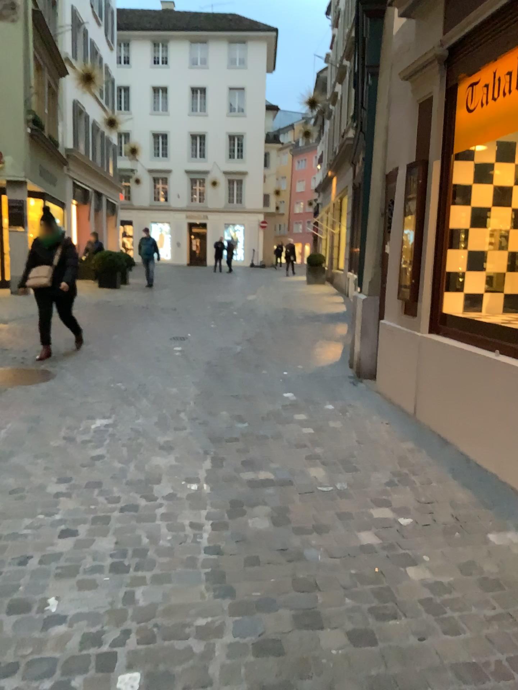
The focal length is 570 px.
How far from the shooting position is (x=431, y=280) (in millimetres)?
3977

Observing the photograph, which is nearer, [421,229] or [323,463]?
[323,463]

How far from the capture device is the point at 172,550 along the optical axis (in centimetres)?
235

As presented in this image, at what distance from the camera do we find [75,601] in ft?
6.64

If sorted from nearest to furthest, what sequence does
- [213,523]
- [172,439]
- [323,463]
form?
[213,523]
[323,463]
[172,439]

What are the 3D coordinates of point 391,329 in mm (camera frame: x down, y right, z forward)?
(-69, 1065, 4586)

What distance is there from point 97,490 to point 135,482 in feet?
0.64

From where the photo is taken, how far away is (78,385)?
15.6 ft

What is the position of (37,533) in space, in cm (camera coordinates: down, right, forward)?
(85, -95, 248)

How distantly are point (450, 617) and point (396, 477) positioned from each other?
1120 mm

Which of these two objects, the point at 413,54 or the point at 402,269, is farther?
the point at 402,269

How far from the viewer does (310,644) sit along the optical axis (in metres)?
1.82

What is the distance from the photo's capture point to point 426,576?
7.10 ft

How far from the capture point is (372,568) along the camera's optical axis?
2217 mm

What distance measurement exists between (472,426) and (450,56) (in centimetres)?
240

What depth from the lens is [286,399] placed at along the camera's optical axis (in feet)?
14.5

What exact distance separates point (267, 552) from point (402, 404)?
2.22 m

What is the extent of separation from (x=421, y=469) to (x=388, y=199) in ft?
8.05

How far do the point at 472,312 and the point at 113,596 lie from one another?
3039mm

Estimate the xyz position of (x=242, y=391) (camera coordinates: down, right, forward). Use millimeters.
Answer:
(429, -121, 4609)

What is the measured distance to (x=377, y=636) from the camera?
185 centimetres

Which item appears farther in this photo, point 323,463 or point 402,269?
point 402,269

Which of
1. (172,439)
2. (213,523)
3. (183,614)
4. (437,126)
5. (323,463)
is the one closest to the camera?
(183,614)
